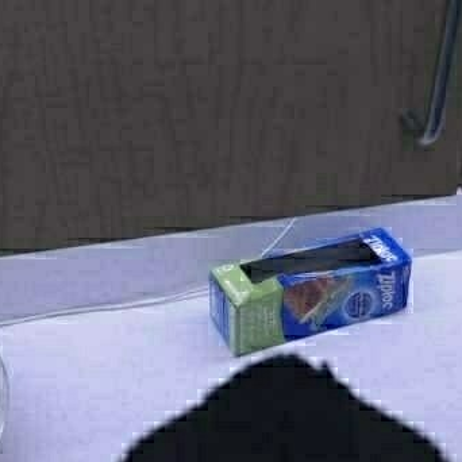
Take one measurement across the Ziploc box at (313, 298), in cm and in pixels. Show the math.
True span ≈ 7.3 cm
Edge pixels: (301, 249), (321, 330)
Apparent span = √((321 - 301)² + (330 - 249)²) = 83 px
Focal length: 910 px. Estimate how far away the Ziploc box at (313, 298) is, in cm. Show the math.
Depth = focal length · true span / apparent span = 910 · 7.3 / 83 = 80.0 cm
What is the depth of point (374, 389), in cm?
76.3
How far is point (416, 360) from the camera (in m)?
0.793
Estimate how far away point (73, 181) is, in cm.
70.3
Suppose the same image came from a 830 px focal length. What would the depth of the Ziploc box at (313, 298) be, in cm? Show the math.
Depth = focal length · true span / apparent span = 830 · 7.3 / 83 = 73.0 cm
